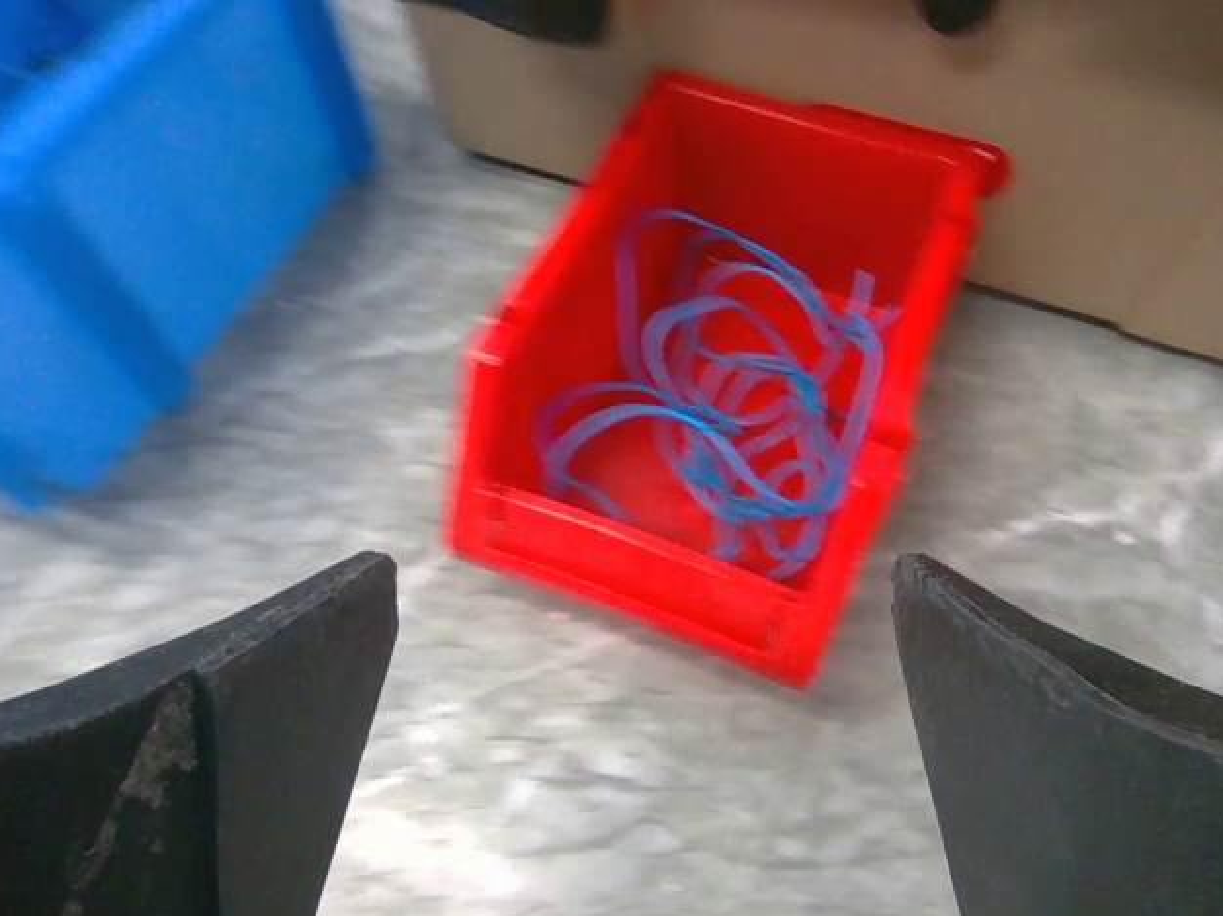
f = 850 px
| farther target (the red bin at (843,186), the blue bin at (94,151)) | the red bin |
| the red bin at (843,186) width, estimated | 12 cm |
